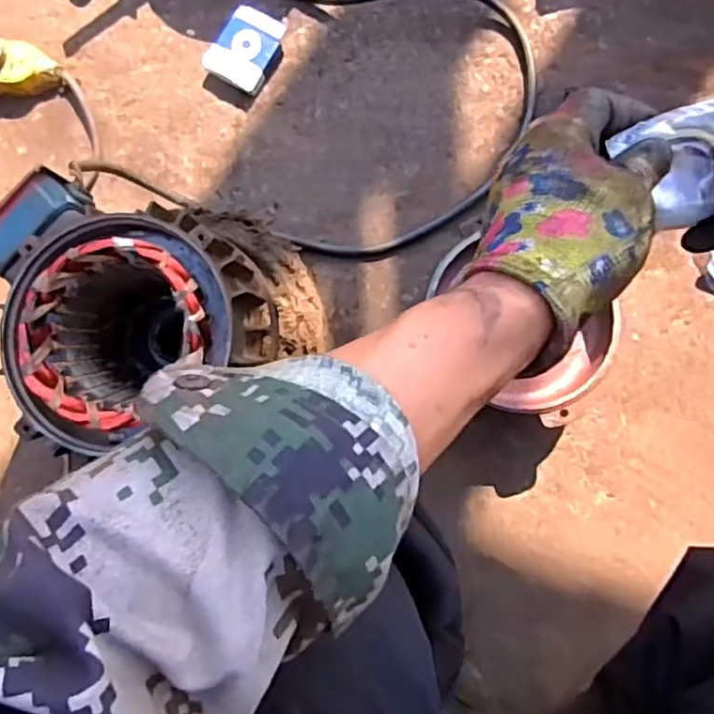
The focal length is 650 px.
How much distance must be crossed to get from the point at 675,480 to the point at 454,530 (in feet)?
0.730

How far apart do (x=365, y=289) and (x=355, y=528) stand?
0.483 m

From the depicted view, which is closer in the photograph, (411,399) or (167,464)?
(167,464)

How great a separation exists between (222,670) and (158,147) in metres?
0.624

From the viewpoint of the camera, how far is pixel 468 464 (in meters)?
0.686

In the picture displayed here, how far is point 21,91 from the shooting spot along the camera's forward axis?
697mm

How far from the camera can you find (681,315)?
0.680 metres

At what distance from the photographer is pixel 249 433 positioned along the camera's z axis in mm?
233

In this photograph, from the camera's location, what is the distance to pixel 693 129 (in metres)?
0.335

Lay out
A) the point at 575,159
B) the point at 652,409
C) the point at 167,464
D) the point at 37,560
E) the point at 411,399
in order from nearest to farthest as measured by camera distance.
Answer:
the point at 37,560 < the point at 167,464 < the point at 411,399 < the point at 575,159 < the point at 652,409

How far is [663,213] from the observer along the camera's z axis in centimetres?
35.9

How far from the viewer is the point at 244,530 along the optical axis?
23.1 cm

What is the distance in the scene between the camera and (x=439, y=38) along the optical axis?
699 millimetres

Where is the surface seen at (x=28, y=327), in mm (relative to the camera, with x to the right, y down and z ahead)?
(-239, -22, 462)

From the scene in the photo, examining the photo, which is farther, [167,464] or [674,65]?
[674,65]

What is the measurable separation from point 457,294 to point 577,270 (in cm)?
5.2

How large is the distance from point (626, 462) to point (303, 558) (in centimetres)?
53.7

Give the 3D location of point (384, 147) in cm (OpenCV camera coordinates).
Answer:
(3.0, -23.4, 70.2)

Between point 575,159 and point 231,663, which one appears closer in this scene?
point 231,663

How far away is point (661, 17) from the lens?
0.683 meters

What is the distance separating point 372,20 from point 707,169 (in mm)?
486

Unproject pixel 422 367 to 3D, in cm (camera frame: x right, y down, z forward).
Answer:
(2.6, 0.3, 26.7)

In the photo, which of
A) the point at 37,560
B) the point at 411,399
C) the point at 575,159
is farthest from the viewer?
the point at 575,159
